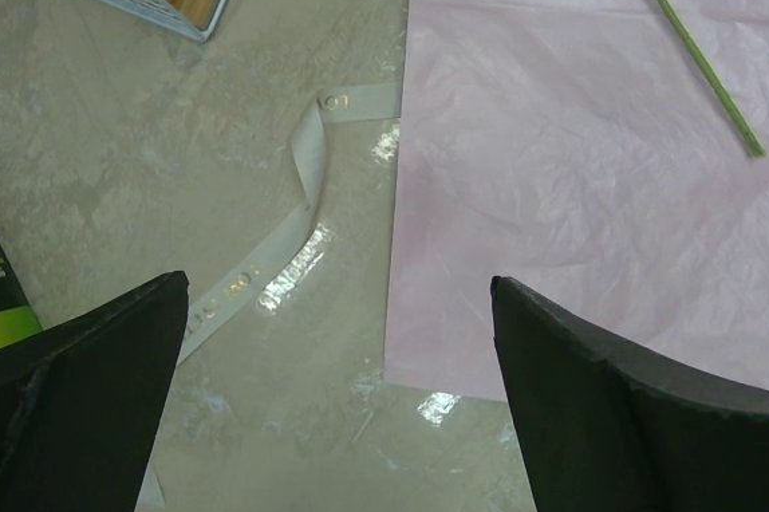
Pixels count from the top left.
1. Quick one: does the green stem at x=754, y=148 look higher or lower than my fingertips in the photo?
In the photo, the green stem at x=754, y=148 appears higher than the fingertips.
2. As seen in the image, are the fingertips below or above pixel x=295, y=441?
In the image, the fingertips are above pixel x=295, y=441.
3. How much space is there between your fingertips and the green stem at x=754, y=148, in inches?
Looks like 12.9 inches.
